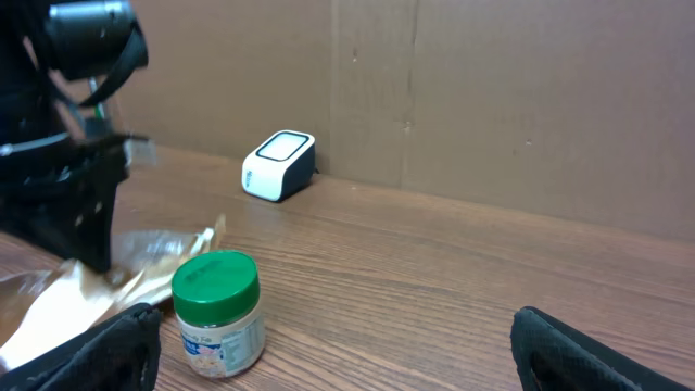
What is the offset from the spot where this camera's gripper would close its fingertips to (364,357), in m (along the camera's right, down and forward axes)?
(0.018, 0.109, 0.214)

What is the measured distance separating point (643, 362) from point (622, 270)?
0.509ft

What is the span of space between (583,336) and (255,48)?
0.715 m

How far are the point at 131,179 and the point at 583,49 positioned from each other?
0.769 meters

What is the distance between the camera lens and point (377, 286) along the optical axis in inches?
15.62

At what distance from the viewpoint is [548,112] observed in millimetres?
513

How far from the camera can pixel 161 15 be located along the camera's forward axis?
29.74 inches

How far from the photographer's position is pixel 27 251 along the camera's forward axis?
17.35 inches

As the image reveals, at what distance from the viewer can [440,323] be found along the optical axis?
0.348 metres

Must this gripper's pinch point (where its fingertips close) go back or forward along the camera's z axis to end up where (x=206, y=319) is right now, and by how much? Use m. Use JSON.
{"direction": "forward", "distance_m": 0.161}

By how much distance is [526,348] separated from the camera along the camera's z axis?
0.288 feet

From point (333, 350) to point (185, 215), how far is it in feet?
1.114

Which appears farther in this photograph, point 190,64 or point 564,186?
point 190,64

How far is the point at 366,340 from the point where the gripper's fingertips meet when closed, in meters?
0.254

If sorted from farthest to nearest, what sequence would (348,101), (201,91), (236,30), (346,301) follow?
1. (201,91)
2. (236,30)
3. (348,101)
4. (346,301)

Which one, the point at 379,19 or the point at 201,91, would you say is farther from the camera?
the point at 201,91

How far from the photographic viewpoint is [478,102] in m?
0.547

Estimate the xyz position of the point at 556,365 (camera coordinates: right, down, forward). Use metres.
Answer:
(0.046, 0.037, 0.076)

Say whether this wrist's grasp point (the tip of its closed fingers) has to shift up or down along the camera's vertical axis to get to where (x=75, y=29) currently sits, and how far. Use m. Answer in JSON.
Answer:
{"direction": "up", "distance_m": 0.145}

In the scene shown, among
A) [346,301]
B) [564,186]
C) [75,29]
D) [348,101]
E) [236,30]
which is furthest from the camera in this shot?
[236,30]

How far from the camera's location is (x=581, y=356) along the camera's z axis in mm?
68

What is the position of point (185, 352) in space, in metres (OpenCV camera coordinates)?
(-0.141, 0.141, 0.311)

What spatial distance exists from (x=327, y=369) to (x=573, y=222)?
0.459m

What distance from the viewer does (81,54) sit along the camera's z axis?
0.241 metres

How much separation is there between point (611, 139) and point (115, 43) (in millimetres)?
595

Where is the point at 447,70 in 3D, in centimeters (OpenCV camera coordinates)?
(16.2, -19.3, 54.8)

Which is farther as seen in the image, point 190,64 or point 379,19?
point 190,64
